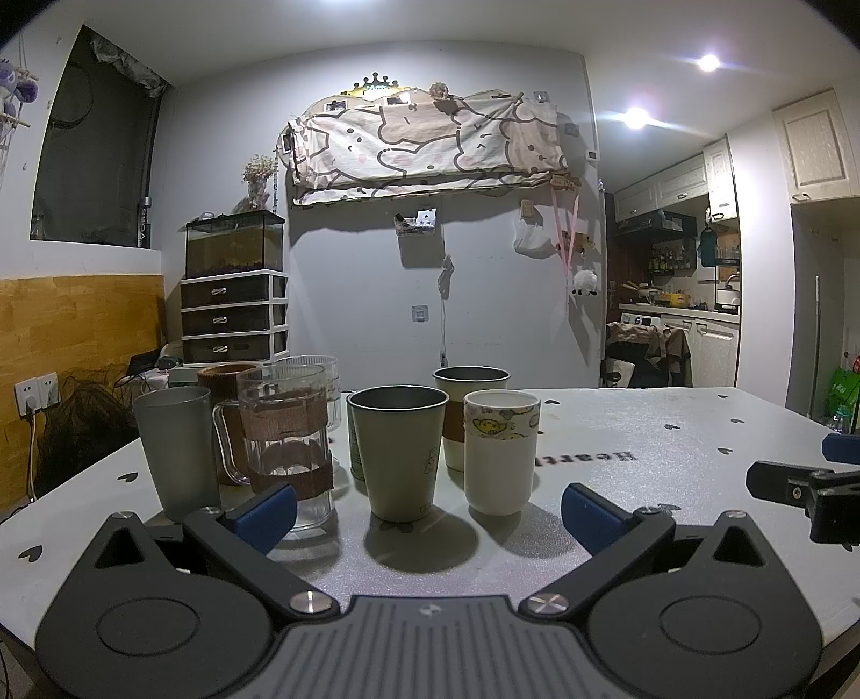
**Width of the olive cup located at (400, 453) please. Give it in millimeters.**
approx. 63 mm

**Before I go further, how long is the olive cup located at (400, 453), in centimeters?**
approx. 12.0 cm

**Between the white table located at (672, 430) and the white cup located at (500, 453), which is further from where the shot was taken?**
the white table

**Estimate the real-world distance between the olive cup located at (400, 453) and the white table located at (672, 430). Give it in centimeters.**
approx. 44.3 cm

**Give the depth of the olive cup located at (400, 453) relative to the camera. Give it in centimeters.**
approx. 30.3 cm

